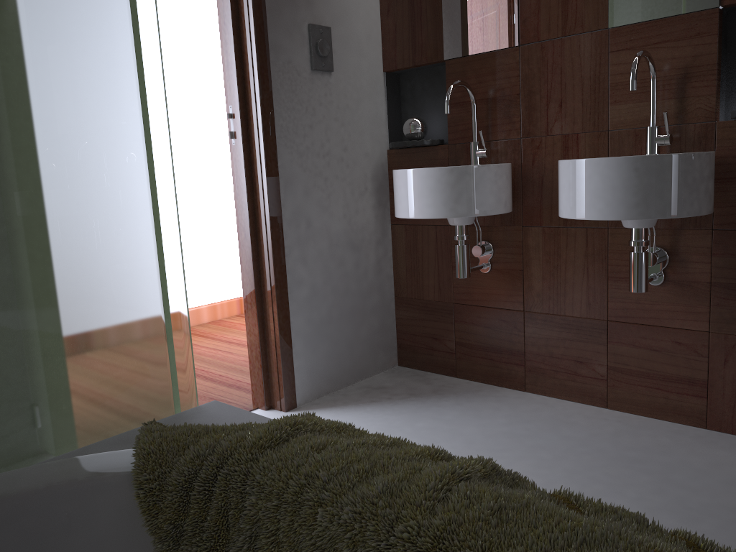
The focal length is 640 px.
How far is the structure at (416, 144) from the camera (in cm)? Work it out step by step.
Edge pixels: (389, 145), (444, 141)
Physical size ~ 22.5 cm
Size in the image = sqrt((444 - 389)**2 + (145 - 141)**2) = 55 px
Distance from the camera = focal length * physical size / size in the image = 640 * 22.5 / 55 = 261.8 cm
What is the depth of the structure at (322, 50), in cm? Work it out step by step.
Edge pixels: (319, 25), (322, 71)
Physical size ~ 17.2 cm
Size in the image = sqrt((322 - 319)**2 + (71 - 25)**2) = 46 px
Distance from the camera = focal length * physical size / size in the image = 640 * 17.2 / 46 = 239.3 cm
